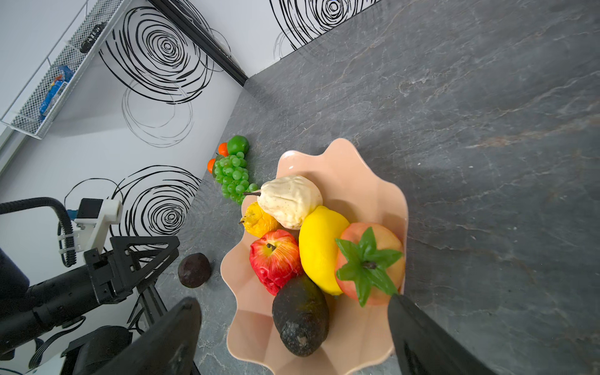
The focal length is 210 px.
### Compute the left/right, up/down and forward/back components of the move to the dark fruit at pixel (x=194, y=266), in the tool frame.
In the end effector's own frame, reaching the dark fruit at pixel (x=194, y=266) takes a move of 7.5 inches to the left, 9.1 inches down and 9.6 inches forward.

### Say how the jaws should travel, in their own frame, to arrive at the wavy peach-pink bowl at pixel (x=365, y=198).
It's 3.3 inches to the right, 1.1 inches down and 5.5 inches forward in the gripper's frame.

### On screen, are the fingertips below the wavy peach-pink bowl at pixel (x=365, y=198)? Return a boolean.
True.

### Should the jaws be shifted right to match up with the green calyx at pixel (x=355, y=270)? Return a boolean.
true

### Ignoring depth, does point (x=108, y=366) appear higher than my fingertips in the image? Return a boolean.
False.

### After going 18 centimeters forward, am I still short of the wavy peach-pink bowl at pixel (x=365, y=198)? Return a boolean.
false

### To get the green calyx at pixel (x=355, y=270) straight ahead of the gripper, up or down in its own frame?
To aim directly at the green calyx at pixel (x=355, y=270), the end effector must shift, in its own frame, down.

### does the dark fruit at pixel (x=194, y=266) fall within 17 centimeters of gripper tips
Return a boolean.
false

